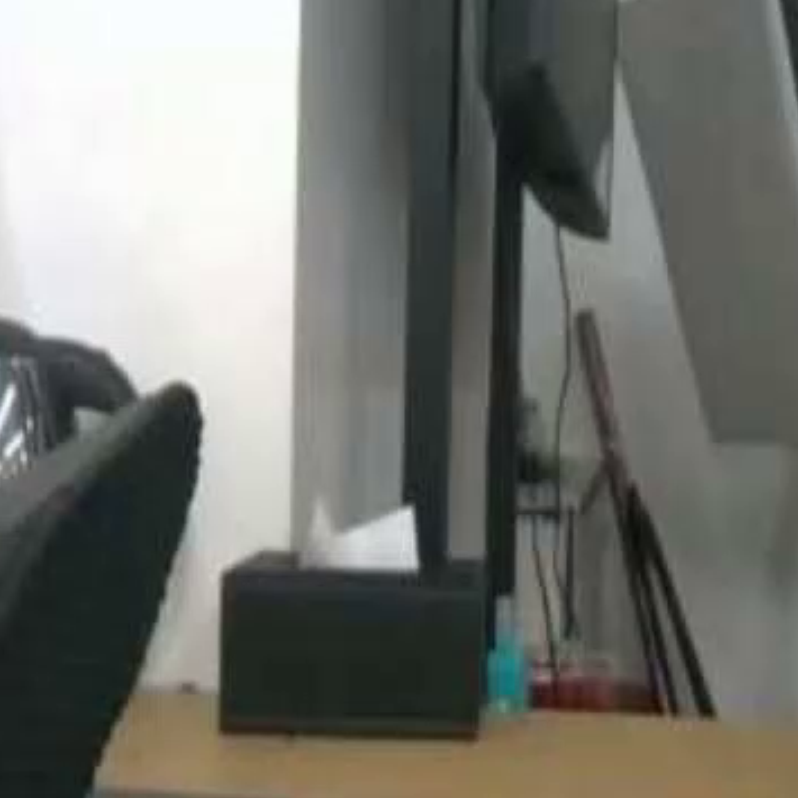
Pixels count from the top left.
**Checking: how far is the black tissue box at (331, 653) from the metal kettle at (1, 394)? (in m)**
0.302 m.

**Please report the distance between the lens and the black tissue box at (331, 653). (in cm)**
84.8 cm.

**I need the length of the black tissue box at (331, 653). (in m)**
0.202 m.

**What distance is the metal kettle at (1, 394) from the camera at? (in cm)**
85.9 cm.

